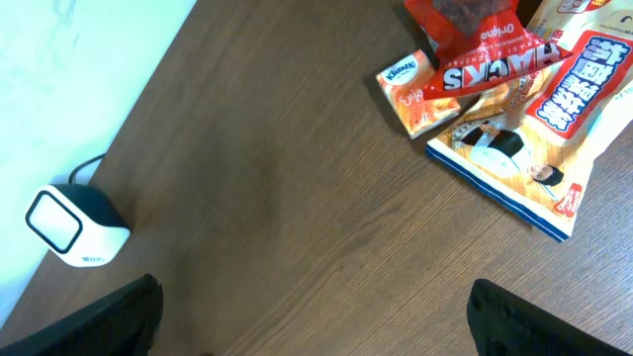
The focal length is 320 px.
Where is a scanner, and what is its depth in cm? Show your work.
Pixel: (73, 226)
Edge pixels: (42, 187), (113, 257)
Span in the image = sqrt((113 - 42)^2 + (257 - 187)^2) = 100 px
Actual span: about 14.4 cm
Depth = focal length * actual span / span in the image = 320 * 14.4 / 100 = 46.1 cm
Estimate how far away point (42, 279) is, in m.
0.608
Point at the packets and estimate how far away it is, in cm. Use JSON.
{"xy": [514, 89], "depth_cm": 28.5}
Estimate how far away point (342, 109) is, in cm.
37.7
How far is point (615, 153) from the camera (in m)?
0.275
